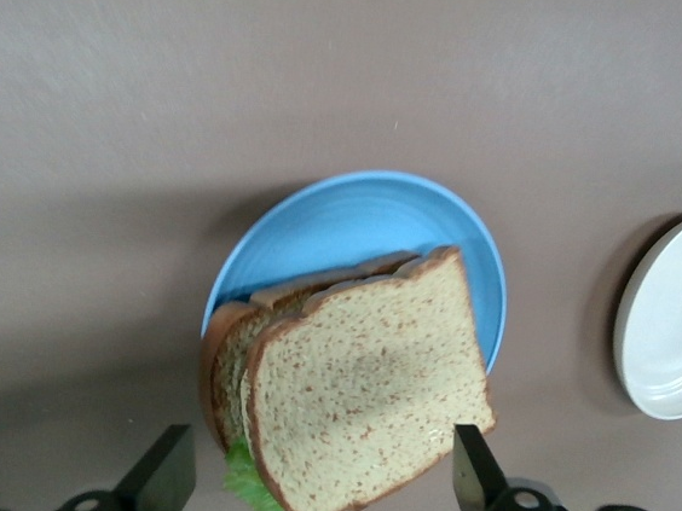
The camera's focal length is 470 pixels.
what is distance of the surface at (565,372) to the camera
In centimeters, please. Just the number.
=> 38.9
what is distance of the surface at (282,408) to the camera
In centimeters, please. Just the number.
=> 21.8
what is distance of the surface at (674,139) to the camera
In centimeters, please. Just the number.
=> 37.0
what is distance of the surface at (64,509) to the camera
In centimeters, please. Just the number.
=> 10.6
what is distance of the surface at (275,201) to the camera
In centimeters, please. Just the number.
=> 27.2
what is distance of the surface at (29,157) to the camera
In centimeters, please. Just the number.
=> 22.7
